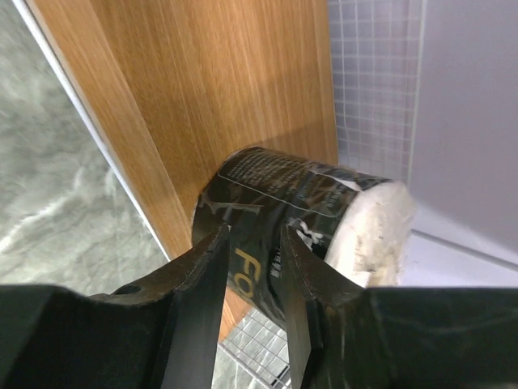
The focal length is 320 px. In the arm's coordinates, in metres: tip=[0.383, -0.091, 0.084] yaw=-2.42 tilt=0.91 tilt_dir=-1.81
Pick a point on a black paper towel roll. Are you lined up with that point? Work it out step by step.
Black paper towel roll: at (323, 203)
Going straight down, the gripper lands at: (253, 232)
Gap right in the picture: about 0.019 m
Gap up in the picture: about 0.017 m
Picture right, in the arm's axes = (cos(yaw), sin(yaw)) = (cos(-2.42), sin(-2.42)) = (-0.751, -0.661)
Picture up, in the arm's axes = (-sin(yaw), cos(yaw)) = (0.661, -0.751)
Move = gap right * picture right + gap up * picture up = 0.019 * (-0.751, -0.661) + 0.017 * (0.661, -0.751) = (-0.003, -0.025) m
Target = tip + move = (0.383, -0.091) + (-0.003, -0.025) = (0.380, -0.116) m
Length of the move = sqrt((-0.003)^2 + (-0.025)^2) = 0.025 m
Lined up (within 0.02 m)? 0.025 >= 0.02, so no
